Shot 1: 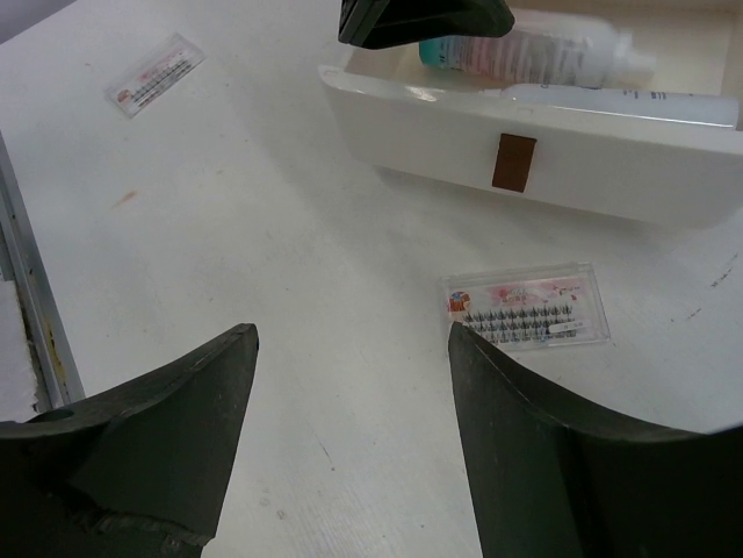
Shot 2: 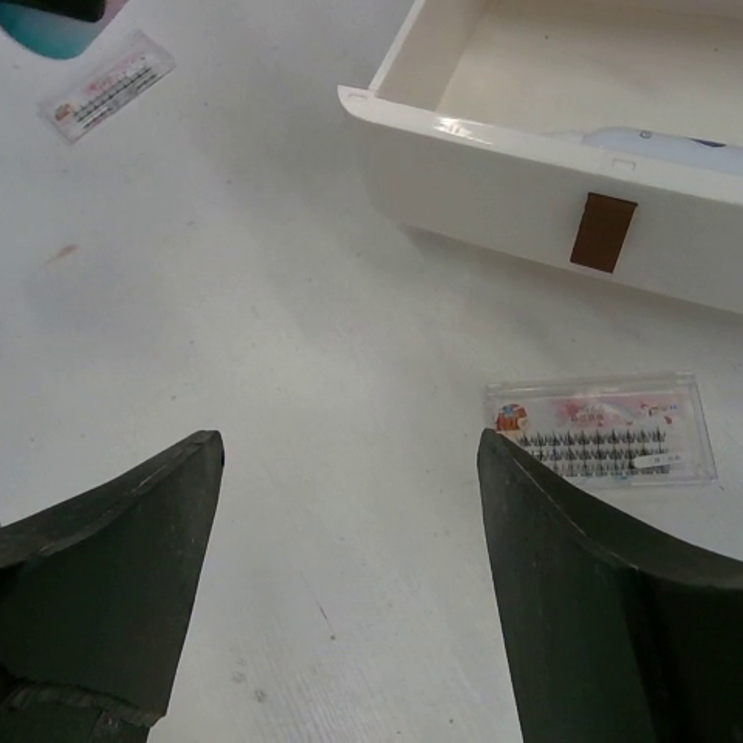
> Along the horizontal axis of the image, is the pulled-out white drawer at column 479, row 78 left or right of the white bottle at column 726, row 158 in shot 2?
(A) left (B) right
A
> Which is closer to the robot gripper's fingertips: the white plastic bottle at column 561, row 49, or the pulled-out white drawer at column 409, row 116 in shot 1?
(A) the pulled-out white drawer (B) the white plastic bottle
A
